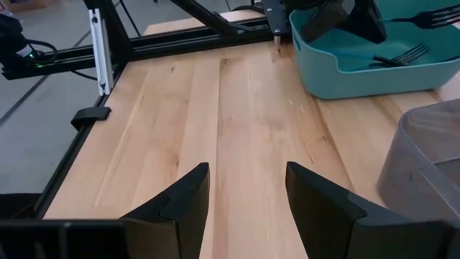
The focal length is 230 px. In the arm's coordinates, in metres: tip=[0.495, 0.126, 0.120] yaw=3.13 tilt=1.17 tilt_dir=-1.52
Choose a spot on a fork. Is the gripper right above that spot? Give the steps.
Fork: pixel (433, 19)
Spot straight below the gripper: below the picture
Offset right in the picture ≈ 0.258 m
Offset up in the picture ≈ 0.261 m
Picture right, in the arm's axes = (cos(yaw), sin(yaw)) = (cos(3.13), sin(3.13)) = (-1.000, 0.012)
Picture up, in the arm's axes = (-sin(yaw), cos(yaw)) = (-0.012, -1.000)
Move = offset right · picture right + offset up · picture up = 0.258 · (-1.000, 0.012) + 0.261 · (-0.012, -1.000) = (-0.261, -0.258) m
Goal = tip + move = (0.495, 0.126) + (-0.261, -0.258) = (0.234, -0.132) m
Length of the move = √((-0.261)² + (-0.258)²) = 0.367 m
Lined up (within 0.02 m)? 0.367 ≥ 0.02, so no
